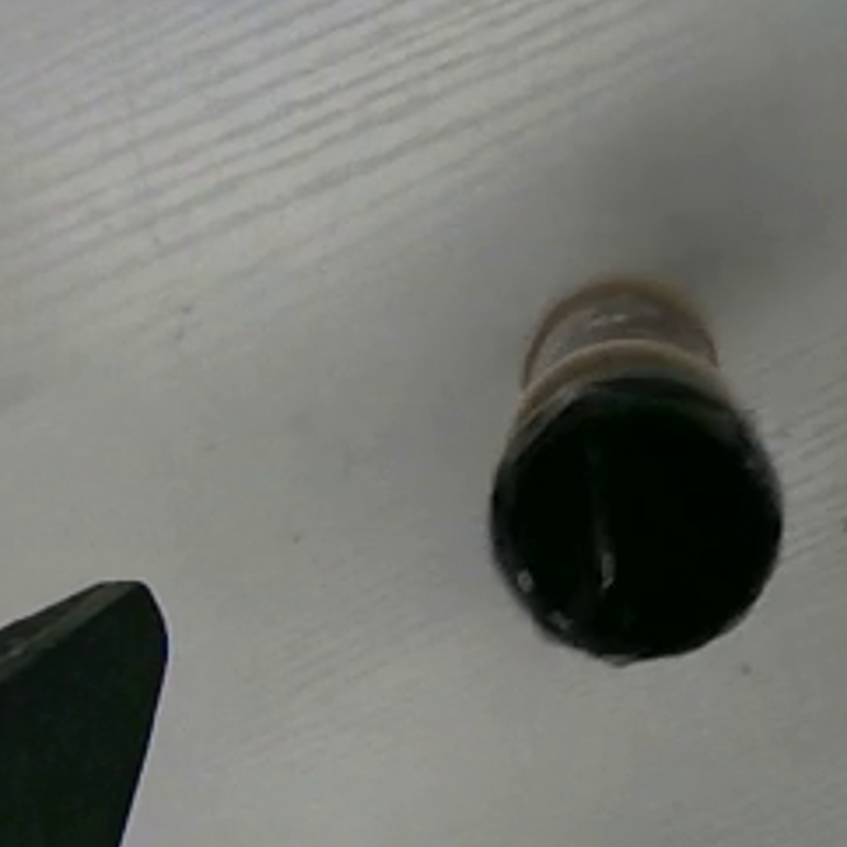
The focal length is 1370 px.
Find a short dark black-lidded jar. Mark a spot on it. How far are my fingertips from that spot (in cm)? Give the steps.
Where the fingertips would meet: at (565, 616), depth: about 14.9 cm
Short dark black-lidded jar: at (635, 498), depth: about 17.9 cm
Ahead = object depth - fingertip depth = 17.9 - 14.9 = 3.0 cm
Right of the fingertips: about 0.8 cm
Down from the fingertips: about -1.2 cm
Distance = sqrt(ahead^2 + right^2 + down^2) = sqrt(3.0^2 + 0.8^2 + (-1.2)^2) = 3.3 cm
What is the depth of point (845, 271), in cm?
28.2
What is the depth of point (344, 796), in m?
0.309
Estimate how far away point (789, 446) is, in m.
0.291
